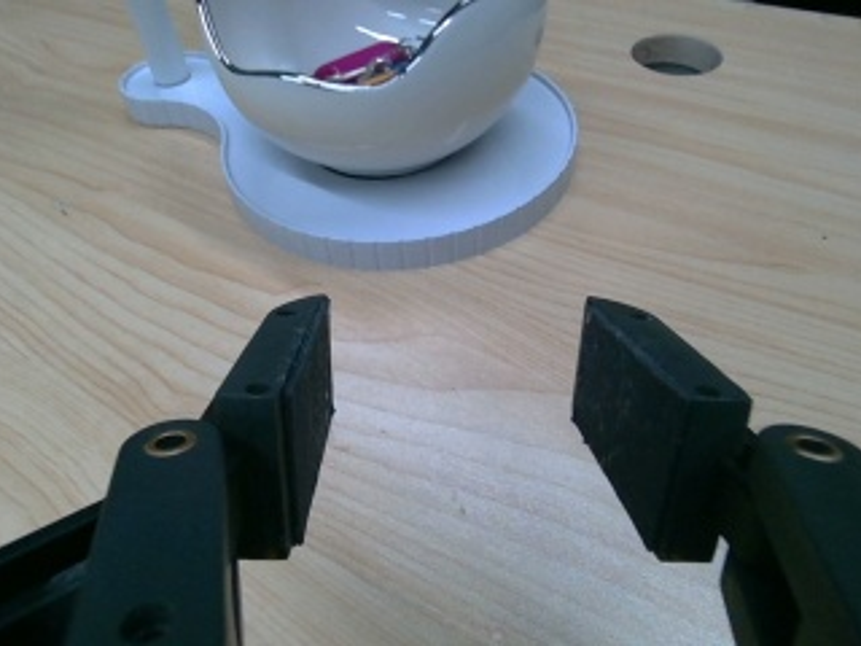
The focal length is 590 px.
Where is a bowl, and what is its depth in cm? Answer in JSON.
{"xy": [378, 92], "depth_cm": 19.5}
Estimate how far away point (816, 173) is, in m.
0.26
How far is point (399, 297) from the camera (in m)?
0.23
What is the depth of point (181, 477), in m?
0.06
